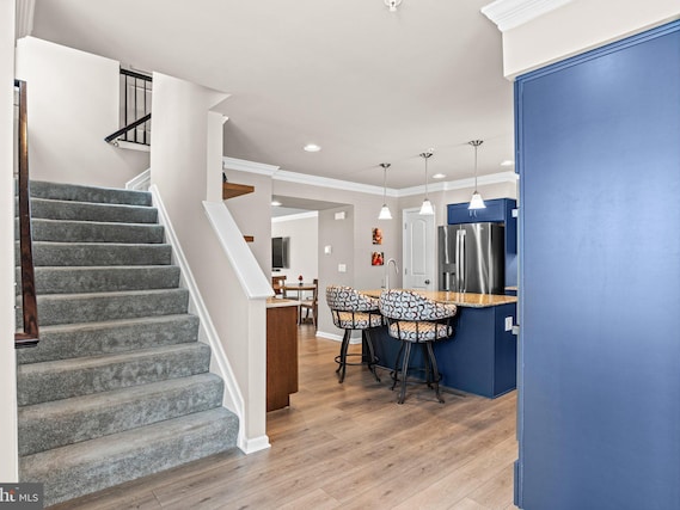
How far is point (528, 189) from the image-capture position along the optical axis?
1.94 meters

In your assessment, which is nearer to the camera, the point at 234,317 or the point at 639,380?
the point at 639,380

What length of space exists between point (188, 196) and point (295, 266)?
22.9 feet

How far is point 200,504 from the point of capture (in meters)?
2.09

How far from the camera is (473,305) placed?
3.66 meters

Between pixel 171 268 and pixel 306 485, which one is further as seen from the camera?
pixel 171 268

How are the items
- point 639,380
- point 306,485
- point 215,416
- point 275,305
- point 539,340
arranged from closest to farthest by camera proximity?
point 639,380 → point 539,340 → point 306,485 → point 215,416 → point 275,305

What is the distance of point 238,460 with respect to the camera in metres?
2.56

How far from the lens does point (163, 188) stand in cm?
421

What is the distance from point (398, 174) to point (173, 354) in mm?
3826

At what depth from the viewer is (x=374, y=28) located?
2.06m

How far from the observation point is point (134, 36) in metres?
2.21

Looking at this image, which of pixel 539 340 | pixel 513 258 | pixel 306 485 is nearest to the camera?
pixel 539 340

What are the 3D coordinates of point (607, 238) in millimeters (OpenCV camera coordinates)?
(1131, -71, 1686)

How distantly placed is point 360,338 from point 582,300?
4.82 metres

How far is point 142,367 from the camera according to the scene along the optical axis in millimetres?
2778

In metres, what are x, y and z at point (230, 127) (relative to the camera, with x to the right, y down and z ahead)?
(-0.99, -1.16, 3.63)

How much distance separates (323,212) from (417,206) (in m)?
1.58

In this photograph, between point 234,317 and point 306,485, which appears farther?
point 234,317

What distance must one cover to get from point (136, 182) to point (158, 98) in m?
1.30

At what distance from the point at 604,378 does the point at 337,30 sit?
2.08m

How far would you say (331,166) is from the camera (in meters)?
5.11

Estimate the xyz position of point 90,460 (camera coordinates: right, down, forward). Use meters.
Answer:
(-1.35, 1.11, 2.19)
